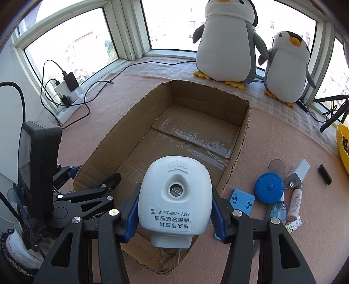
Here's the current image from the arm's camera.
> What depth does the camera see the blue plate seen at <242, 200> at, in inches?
6.5in.
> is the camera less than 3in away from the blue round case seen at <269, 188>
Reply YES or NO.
NO.
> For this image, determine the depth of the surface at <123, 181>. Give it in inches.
8.0in.
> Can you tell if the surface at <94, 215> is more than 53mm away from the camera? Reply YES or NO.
YES.
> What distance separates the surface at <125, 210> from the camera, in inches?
3.0in.
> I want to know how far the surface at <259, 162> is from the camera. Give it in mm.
197mm.
